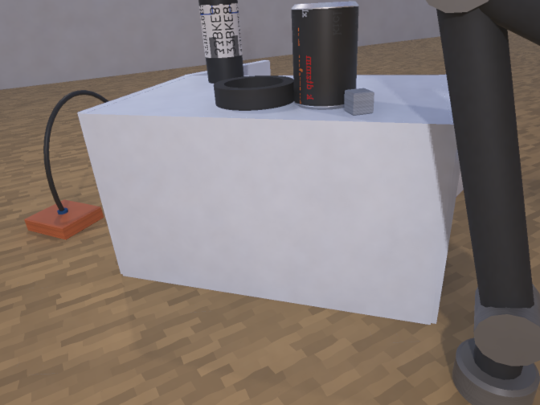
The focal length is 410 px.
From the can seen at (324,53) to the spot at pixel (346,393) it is thirty-six centimetres.
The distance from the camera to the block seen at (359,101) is forty-three centimetres.
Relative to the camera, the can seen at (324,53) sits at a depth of forty-three centimetres.
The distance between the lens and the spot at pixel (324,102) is forty-six centimetres.
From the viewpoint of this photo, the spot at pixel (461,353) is forty-one centimetres away.
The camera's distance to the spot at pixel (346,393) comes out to forty-one centimetres.
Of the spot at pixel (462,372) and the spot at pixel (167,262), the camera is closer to the spot at pixel (462,372).
